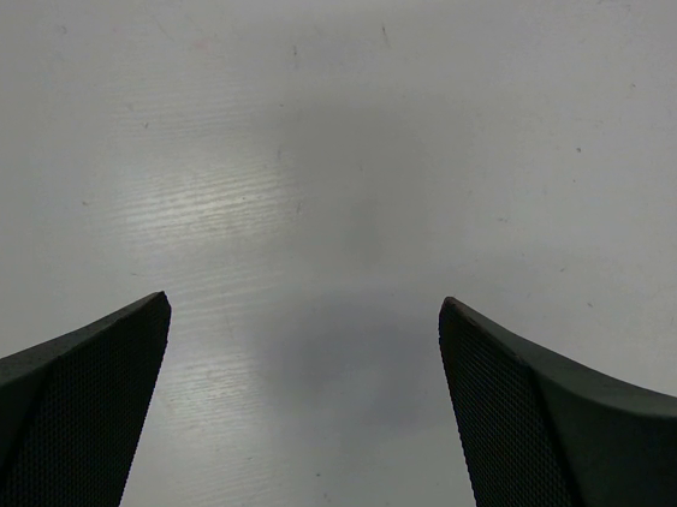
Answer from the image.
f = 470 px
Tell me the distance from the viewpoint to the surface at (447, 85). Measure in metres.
0.331

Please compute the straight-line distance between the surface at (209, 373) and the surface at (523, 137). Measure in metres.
0.273

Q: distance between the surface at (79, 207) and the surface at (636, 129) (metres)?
0.396

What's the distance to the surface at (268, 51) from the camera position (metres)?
0.315

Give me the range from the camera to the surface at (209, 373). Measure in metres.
0.313

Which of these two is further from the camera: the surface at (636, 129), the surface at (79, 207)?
surface at (636, 129)

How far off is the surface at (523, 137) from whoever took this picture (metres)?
0.338

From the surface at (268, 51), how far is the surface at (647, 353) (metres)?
0.348

